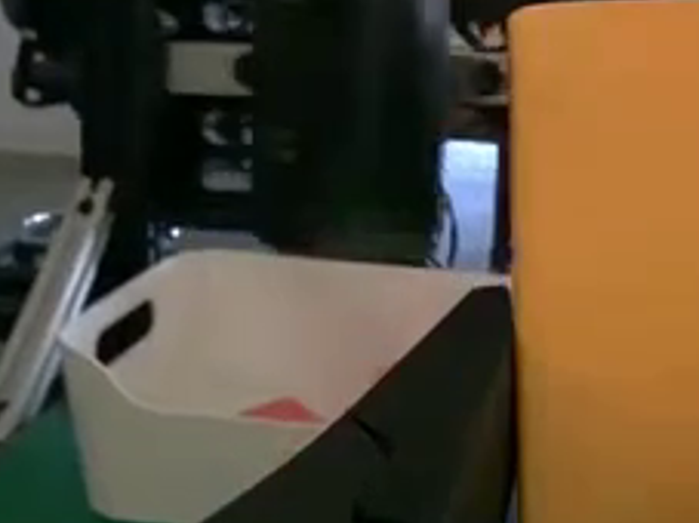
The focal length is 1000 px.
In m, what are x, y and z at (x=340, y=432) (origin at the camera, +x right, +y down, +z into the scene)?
(0.000, 0.012, 0.076)

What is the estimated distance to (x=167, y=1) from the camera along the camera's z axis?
0.570m

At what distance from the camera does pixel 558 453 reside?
3.53 inches

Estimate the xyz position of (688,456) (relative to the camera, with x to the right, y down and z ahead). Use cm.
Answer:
(3.0, 1.8, 8.7)

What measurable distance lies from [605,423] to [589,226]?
19 mm

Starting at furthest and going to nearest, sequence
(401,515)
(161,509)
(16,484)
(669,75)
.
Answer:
1. (16,484)
2. (161,509)
3. (669,75)
4. (401,515)

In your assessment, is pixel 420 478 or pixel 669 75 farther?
pixel 669 75

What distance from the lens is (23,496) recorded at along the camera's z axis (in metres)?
0.495

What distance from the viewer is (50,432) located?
1.818ft

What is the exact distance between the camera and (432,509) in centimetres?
6.6

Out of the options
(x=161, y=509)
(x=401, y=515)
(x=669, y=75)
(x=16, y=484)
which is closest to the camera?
(x=401, y=515)

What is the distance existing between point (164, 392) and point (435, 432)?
469 millimetres

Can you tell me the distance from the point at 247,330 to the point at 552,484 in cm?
46.9

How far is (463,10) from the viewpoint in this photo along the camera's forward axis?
178mm

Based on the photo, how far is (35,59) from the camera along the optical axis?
2.978 m

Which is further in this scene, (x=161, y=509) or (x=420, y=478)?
(x=161, y=509)

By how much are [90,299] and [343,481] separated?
565 mm

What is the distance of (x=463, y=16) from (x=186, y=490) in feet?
1.030

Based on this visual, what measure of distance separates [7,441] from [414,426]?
1.652 ft

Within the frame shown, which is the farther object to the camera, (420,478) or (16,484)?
(16,484)

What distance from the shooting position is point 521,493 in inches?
3.54

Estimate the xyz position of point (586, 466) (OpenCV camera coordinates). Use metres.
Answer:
(0.021, 0.018, 0.089)

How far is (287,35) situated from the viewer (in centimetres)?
16.3
